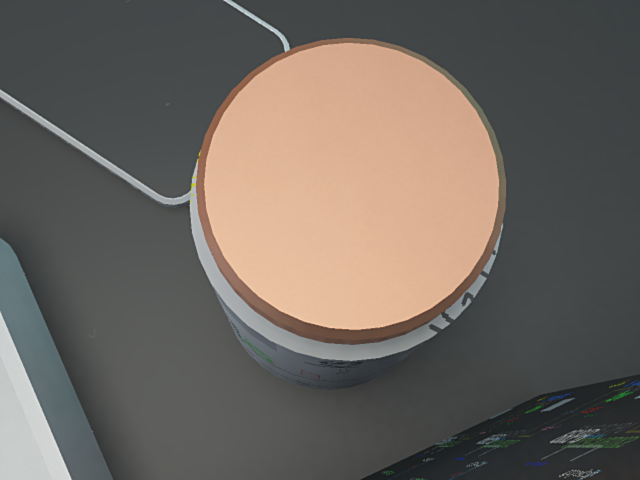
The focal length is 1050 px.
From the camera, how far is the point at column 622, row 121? Approx. 395 millimetres.
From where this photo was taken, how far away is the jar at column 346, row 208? Approx. 228 millimetres.
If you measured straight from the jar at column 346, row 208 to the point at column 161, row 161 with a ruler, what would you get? Approx. 164 millimetres.
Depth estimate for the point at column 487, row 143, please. Approx. 232 millimetres.
